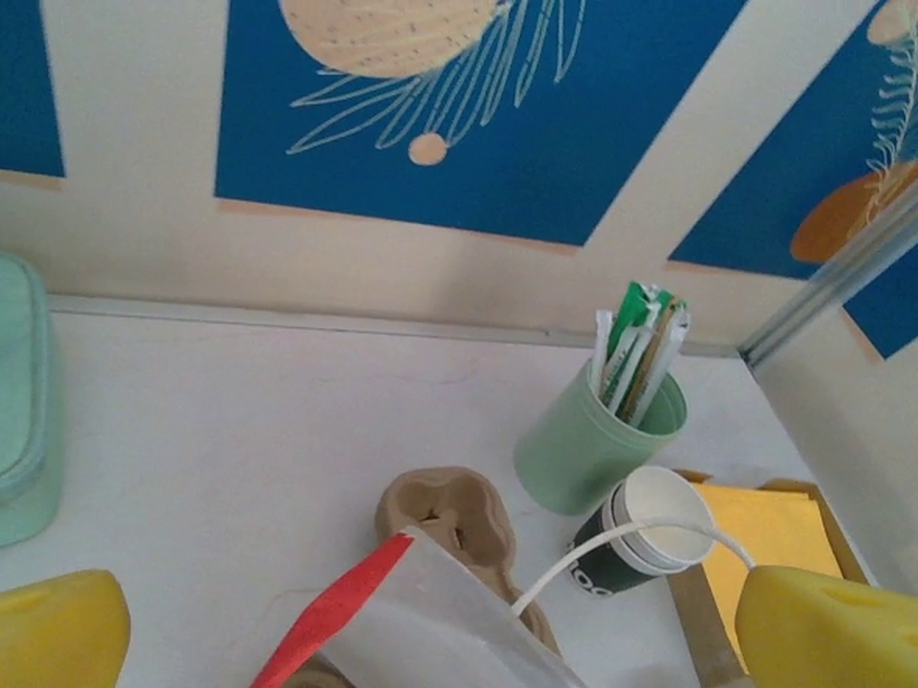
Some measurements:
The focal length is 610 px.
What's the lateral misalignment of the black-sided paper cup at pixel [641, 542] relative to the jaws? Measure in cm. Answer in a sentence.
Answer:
Lining my fingers up with the black-sided paper cup at pixel [641, 542] takes a sideways move of 17.4 cm right.
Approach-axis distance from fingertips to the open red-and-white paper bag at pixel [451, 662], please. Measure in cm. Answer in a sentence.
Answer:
Depth-wise, along the approach, the open red-and-white paper bag at pixel [451, 662] lies in front of the fingers by 16.7 cm.
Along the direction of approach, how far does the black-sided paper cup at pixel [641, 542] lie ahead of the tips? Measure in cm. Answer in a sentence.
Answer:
The black-sided paper cup at pixel [641, 542] lies ahead of the gripper tips, along the gripper axis, by 31.5 cm.
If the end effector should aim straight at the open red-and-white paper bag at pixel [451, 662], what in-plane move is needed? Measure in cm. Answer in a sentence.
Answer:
For the TCP to aim directly at the open red-and-white paper bag at pixel [451, 662], the required in-plane correction is 1.4 cm right and 22.0 cm down.
